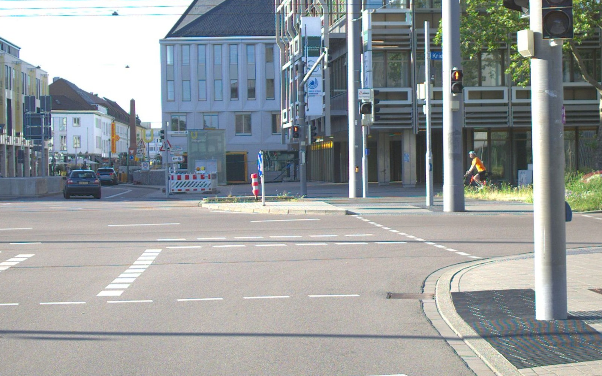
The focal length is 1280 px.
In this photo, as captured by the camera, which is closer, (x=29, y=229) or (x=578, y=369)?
(x=578, y=369)

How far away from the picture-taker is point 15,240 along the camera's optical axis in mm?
22372

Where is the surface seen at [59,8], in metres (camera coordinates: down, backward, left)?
(-5.06, -36.27, 6.84)

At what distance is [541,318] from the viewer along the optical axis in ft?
38.1

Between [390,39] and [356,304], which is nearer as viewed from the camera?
[356,304]

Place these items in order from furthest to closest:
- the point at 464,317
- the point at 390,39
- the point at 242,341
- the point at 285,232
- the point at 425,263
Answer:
1. the point at 390,39
2. the point at 285,232
3. the point at 425,263
4. the point at 464,317
5. the point at 242,341

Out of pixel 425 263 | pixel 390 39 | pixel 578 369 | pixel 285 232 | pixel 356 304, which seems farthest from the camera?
pixel 390 39

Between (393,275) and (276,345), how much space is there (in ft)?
19.0

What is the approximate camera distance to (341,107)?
66.9m

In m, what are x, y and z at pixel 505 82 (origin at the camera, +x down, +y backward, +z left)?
(-5.51, -67.56, -10.76)

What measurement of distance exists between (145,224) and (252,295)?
12.7 meters

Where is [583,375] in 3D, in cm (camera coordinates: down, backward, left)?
(126, -873, -192)

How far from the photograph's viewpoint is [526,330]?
10.9 m

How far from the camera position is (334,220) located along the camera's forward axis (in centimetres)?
2679

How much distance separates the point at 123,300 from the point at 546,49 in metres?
51.3

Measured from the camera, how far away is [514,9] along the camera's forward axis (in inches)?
2392

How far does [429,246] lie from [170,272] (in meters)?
5.49

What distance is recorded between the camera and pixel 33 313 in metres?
12.1

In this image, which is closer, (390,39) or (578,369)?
(578,369)

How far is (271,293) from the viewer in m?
13.8

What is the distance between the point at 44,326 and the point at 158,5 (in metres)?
26.4

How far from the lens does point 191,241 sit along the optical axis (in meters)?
22.1

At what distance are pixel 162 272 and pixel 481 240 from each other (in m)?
7.36
